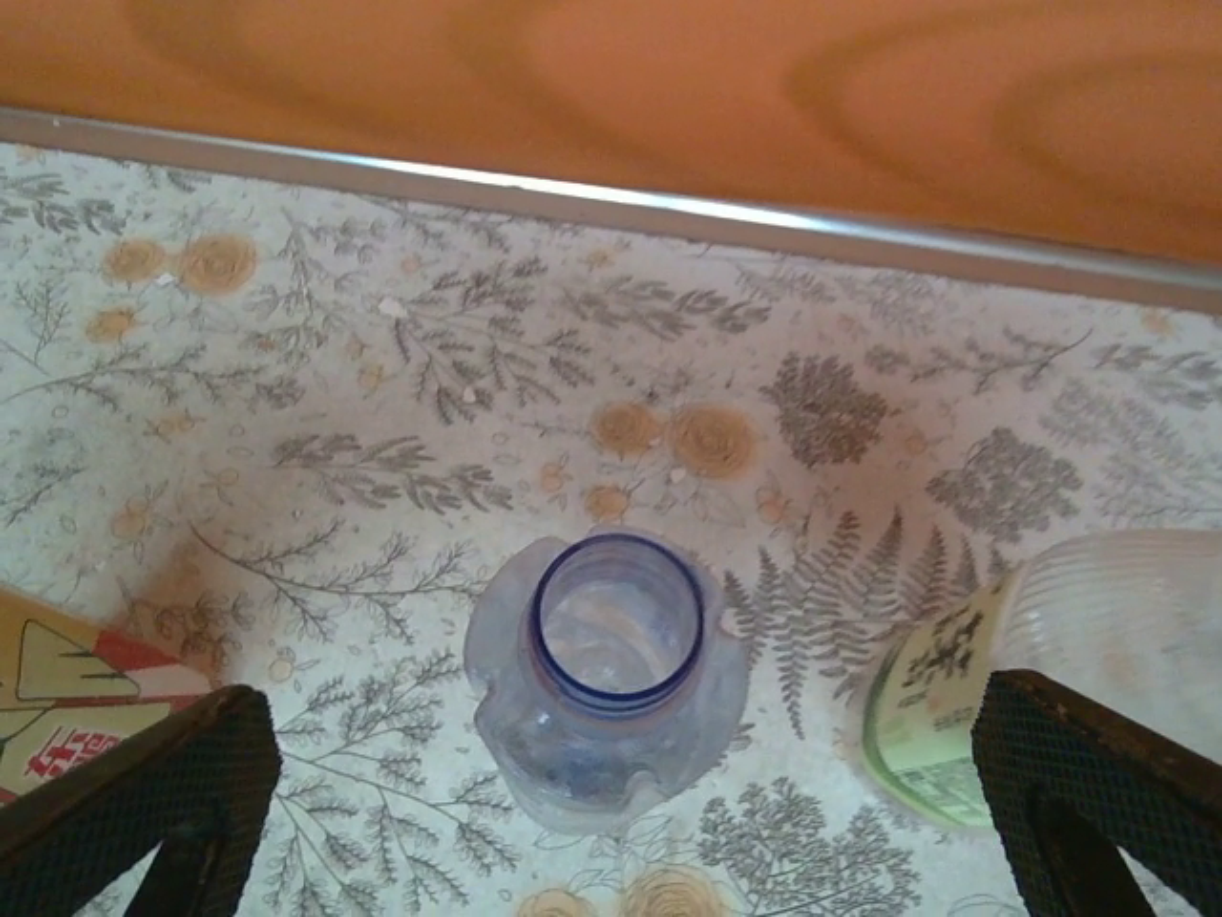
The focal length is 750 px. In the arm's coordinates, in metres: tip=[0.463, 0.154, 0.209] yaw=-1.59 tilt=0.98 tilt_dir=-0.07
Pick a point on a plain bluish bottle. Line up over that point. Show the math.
Plain bluish bottle: pixel (600, 658)
Where the gripper would land: (616, 752)
Gap right in the image: about -0.002 m
Gap up in the image: about 0.015 m
Image right, in the arm's axes = (cos(yaw), sin(yaw)) = (cos(-1.59), sin(-1.59)) = (-0.019, -1.000)
Image up, in the arm's axes = (-sin(yaw), cos(yaw)) = (1.000, -0.019)
Move = gap right * image right + gap up * image up = -0.002 * (-0.019, -1.000) + 0.015 * (1.000, -0.019) = (0.015, 0.002) m
Target = tip + move = (0.463, 0.154) + (0.015, 0.002) = (0.478, 0.156) m
Distance to move = sqrt(0.015^2 + 0.002^2) = 0.015 m
Lined up already (within 0.02 m)? 0.015 < 0.02, so yes
